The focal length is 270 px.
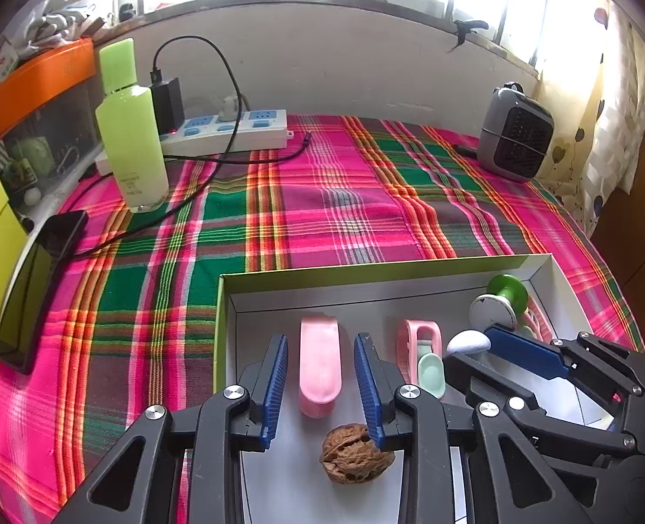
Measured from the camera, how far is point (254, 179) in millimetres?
235

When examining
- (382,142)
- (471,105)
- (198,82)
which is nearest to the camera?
(382,142)

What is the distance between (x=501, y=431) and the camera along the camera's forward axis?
0.051 metres

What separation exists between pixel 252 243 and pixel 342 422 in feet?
0.425

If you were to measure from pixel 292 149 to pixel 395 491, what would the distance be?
31.6cm

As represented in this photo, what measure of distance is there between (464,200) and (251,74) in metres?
0.388

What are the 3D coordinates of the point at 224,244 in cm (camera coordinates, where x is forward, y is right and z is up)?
(18.0, -7.0, 1.3)

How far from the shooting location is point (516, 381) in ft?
0.418

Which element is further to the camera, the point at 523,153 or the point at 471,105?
the point at 471,105

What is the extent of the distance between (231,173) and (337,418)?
0.229 meters

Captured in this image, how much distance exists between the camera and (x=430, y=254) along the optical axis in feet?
0.634

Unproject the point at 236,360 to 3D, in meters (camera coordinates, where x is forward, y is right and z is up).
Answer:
(0.128, -0.045, -0.051)

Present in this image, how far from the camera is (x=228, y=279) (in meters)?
0.122

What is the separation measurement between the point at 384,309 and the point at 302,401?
7.6 centimetres

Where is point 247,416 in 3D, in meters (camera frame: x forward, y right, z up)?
(0.070, -0.023, -0.047)

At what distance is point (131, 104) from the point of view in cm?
13.4

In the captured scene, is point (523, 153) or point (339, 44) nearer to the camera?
point (523, 153)

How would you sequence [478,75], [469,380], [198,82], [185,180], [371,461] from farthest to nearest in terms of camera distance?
[478,75] > [198,82] > [185,180] > [469,380] > [371,461]

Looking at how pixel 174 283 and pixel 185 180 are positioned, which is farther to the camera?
pixel 185 180

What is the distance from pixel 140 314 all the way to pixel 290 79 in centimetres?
43.1

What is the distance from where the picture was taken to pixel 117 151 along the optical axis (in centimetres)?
15.2

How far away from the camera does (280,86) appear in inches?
15.25

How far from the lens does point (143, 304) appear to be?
144 millimetres
